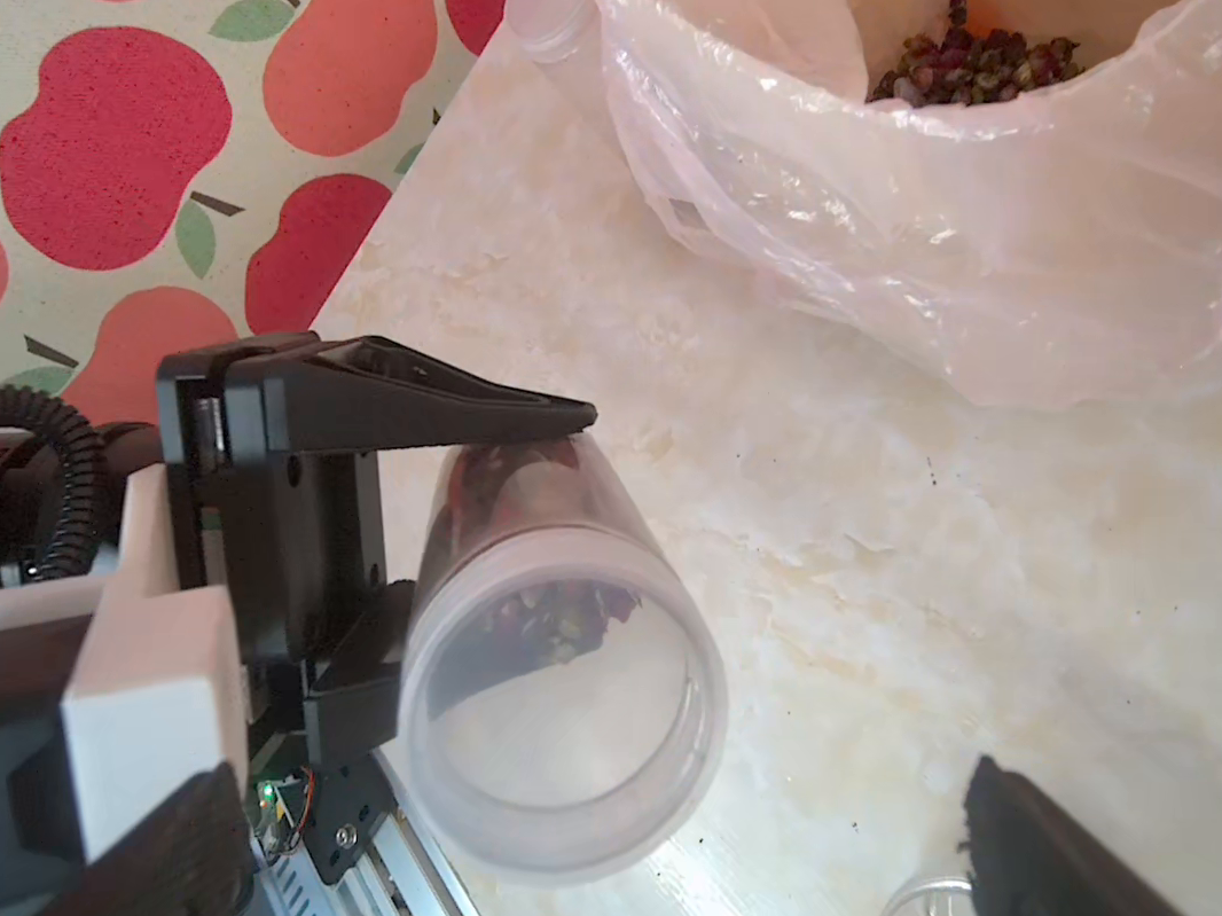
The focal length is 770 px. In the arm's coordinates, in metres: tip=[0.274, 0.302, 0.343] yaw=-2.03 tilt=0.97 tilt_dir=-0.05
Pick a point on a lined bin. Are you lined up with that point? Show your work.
Lined bin: pixel (981, 276)
Spot straight below the gripper: (723, 800)
Offset right in the picture ≈ 0.051 m
Offset up in the picture ≈ 0.107 m
Picture right, in the arm's axes = (cos(yaw), sin(yaw)) = (cos(-2.03), sin(-2.03)) = (-0.443, -0.896)
Picture up, in the arm's axes = (-sin(yaw), cos(yaw)) = (0.896, -0.443)
Move = offset right * picture right + offset up * picture up = 0.051 * (-0.443, -0.896) + 0.107 * (0.896, -0.443) = (0.073, -0.093) m
Target = tip + move = (0.274, 0.302) + (0.073, -0.093) = (0.347, 0.209) m
Length of the move = sqrt(0.073^2 + (-0.093)^2) = 0.118 m
Lined up (within 0.02 m)? 0.118 >= 0.02, so no
